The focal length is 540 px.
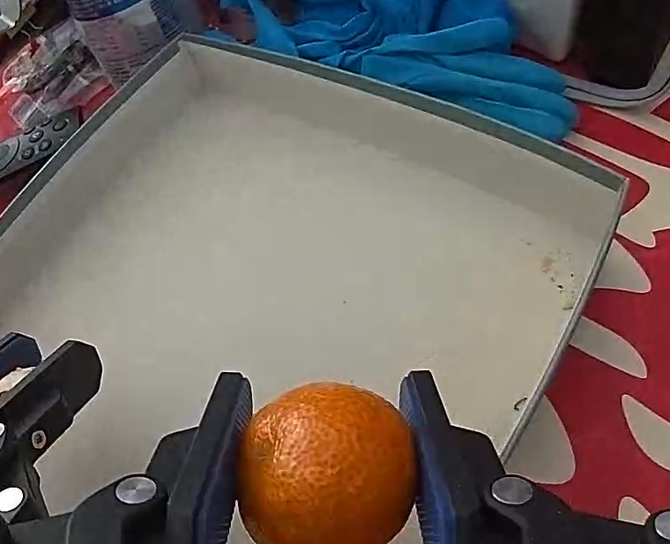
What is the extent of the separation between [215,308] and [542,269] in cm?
11.8

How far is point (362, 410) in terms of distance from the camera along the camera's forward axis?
0.10 metres

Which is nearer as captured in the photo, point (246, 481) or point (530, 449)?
point (246, 481)

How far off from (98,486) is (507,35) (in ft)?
0.77

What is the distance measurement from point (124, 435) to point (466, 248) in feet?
0.46

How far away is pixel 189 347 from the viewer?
7.48 inches

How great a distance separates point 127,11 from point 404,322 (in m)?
0.19

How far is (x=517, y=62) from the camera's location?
0.21 metres

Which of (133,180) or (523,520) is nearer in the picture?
(523,520)

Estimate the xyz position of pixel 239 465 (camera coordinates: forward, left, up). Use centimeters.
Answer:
(9.6, 1.8, -3.6)

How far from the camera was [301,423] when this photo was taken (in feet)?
0.31

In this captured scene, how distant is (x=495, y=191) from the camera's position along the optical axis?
7.42 inches

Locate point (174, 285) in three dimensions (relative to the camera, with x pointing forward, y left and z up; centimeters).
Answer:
(20.6, 6.3, -0.5)

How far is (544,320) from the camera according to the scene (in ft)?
0.56

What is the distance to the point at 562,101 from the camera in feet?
0.66

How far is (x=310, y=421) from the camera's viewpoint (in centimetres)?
9.5

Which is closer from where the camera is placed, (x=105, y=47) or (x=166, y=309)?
(x=166, y=309)

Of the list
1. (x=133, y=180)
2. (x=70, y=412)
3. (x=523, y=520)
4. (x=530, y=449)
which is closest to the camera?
(x=523, y=520)

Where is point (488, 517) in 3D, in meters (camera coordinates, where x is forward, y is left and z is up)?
(0.075, -0.023, -0.038)

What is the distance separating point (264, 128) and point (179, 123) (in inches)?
1.85

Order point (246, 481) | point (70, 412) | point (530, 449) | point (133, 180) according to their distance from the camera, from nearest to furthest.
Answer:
point (246, 481), point (70, 412), point (530, 449), point (133, 180)

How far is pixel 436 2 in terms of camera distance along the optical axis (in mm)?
220

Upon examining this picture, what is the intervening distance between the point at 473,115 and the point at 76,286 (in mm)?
174
